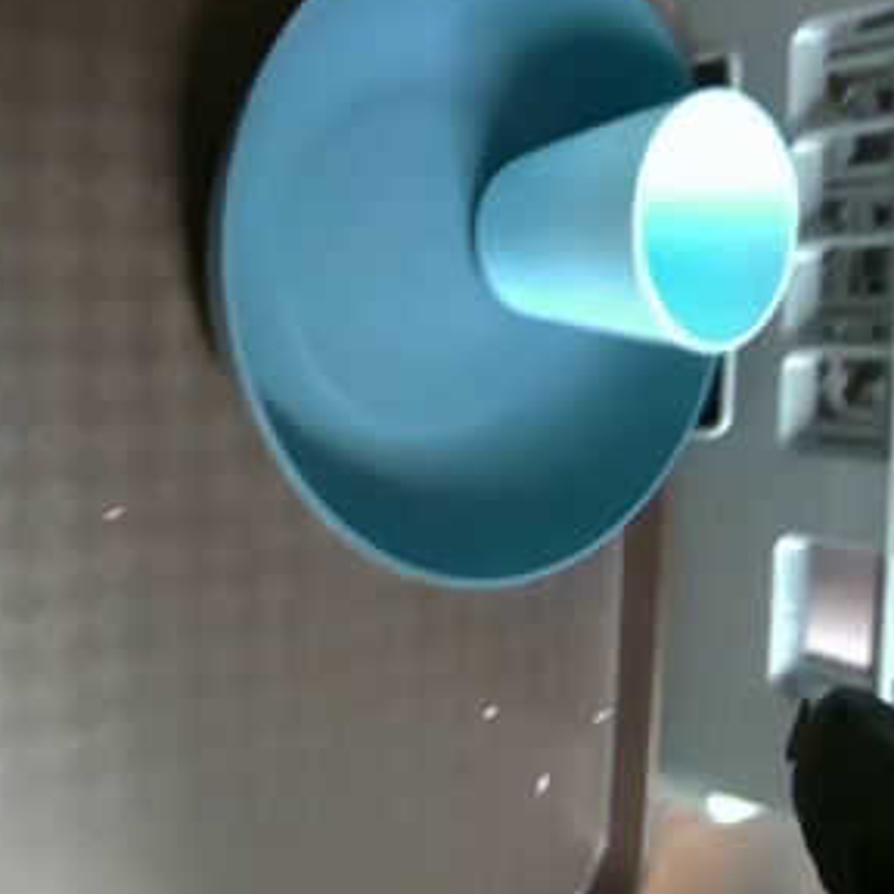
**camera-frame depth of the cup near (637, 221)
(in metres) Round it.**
0.28 metres

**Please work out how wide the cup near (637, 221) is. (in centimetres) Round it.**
7 centimetres

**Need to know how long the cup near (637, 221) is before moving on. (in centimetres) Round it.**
10 centimetres

